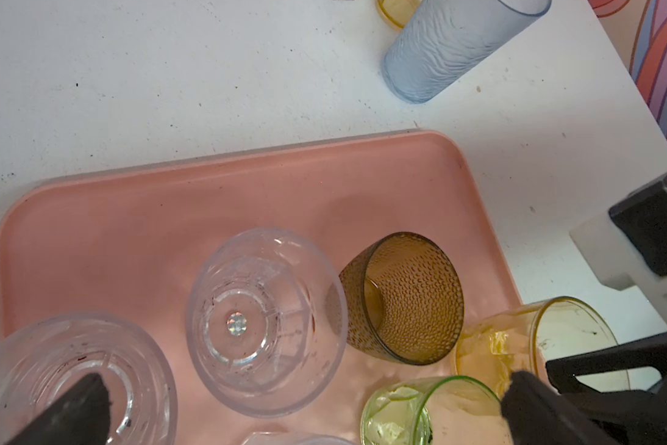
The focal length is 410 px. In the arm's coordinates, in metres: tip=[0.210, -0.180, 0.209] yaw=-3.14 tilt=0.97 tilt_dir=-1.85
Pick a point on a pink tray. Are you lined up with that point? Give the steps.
Pink tray: pixel (105, 242)
Spot straight below the gripper: (212, 392)
Gap right in the image ≈ -0.061 m
Gap up in the image ≈ 0.081 m
Image right, in the arm's axes = (cos(yaw), sin(yaw)) = (cos(-3.14), sin(-3.14)) = (-1.000, -0.002)
Image up, in the arm's axes = (-sin(yaw), cos(yaw)) = (0.002, -1.000)
Move = gap right × image right + gap up × image up = -0.061 × (-1.000, -0.002) + 0.081 × (0.002, -1.000) = (0.061, -0.081) m
New position = tip + move = (0.210, -0.180) + (0.061, -0.081) = (0.271, -0.261) m
Length of the move = √(0.061² + (-0.081)²) = 0.101 m
Lined up (within 0.02 m)? 0.101 ≥ 0.02, so no
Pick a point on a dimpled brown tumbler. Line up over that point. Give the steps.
Dimpled brown tumbler: pixel (402, 285)
Spot straight below the gripper: (212, 392)
Gap right in the image ≈ 0.145 m
Gap up in the image ≈ 0.063 m
Image right, in the arm's axes = (cos(yaw), sin(yaw)) = (cos(-3.14), sin(-3.14)) = (-1.000, -0.002)
Image up, in the arm's axes = (-sin(yaw), cos(yaw)) = (0.002, -1.000)
Move = gap right × image right + gap up × image up = 0.145 × (-1.000, -0.002) + 0.063 × (0.002, -1.000) = (-0.145, -0.063) m
New position = tip + move = (0.210, -0.180) + (-0.145, -0.063) = (0.065, -0.243) m
Length of the move = √((-0.145)² + (-0.063)²) = 0.158 m
Lined up already (within 0.02 m)? 0.158 ≥ 0.02, so no
